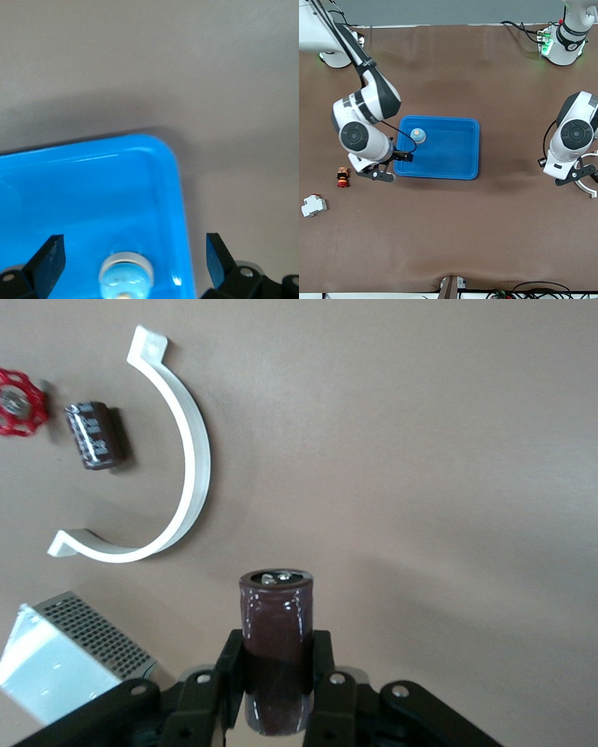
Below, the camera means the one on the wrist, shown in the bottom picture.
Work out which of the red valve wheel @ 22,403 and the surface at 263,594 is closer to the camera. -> The surface at 263,594
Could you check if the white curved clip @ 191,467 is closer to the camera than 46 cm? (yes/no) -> Yes
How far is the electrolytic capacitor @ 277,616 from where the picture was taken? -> 13.5 cm
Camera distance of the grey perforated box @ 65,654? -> 29.8 cm
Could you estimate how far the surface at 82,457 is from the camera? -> 26.7 cm
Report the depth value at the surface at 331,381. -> 24.0 cm
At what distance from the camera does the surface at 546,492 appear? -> 22.1 cm
